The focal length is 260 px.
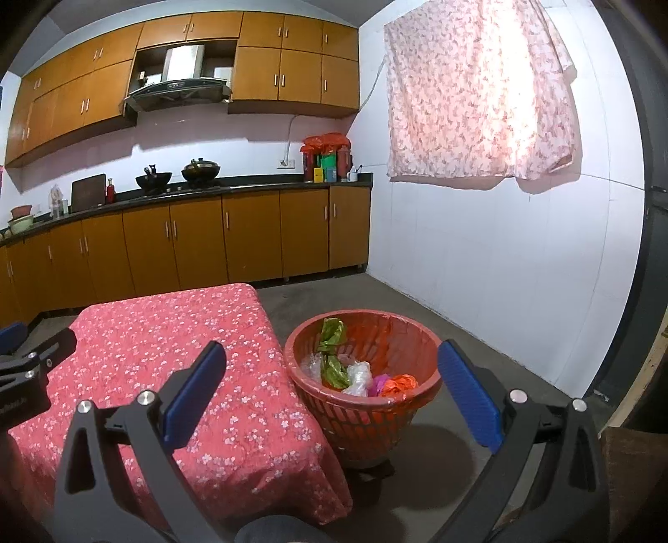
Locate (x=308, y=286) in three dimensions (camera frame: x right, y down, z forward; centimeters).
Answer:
(-19.1, 10.7, 199.4)

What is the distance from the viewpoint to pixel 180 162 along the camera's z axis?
1.798 metres

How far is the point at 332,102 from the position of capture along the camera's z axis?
1.859m

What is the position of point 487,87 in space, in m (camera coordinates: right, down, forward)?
(0.772, -0.926, 0.854)

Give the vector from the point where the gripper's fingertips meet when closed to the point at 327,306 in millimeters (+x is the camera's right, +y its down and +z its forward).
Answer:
(-39, 185, 1543)

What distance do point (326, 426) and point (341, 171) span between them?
84.41 inches

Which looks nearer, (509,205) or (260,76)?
(509,205)

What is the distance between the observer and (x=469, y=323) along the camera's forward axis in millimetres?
1309

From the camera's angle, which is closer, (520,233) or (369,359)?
(369,359)

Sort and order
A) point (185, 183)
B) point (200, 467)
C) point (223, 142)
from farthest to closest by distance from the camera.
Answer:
1. point (223, 142)
2. point (185, 183)
3. point (200, 467)

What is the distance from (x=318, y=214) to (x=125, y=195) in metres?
1.763

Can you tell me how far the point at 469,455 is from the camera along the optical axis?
595 millimetres

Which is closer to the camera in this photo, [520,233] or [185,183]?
[520,233]

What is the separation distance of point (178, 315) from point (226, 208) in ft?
4.268

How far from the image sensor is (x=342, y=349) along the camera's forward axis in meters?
0.568

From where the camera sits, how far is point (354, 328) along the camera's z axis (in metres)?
0.562

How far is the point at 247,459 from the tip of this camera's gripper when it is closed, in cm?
21.0

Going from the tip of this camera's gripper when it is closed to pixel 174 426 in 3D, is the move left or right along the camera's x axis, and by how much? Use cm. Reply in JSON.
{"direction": "left", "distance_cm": 5.2}

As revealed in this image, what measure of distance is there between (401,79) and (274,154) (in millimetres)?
1311

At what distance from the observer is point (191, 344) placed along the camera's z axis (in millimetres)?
409

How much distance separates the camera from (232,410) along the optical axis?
28.0cm

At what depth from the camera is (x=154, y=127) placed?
1.576m

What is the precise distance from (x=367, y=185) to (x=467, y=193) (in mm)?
978

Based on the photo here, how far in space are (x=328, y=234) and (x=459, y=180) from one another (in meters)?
1.094

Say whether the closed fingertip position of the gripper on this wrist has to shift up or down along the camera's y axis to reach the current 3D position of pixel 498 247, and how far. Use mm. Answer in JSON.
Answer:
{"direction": "up", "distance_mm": 163}

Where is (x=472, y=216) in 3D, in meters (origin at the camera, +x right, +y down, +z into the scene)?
(0.740, -0.301, 1.195)

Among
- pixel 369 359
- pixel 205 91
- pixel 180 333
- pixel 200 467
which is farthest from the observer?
pixel 205 91
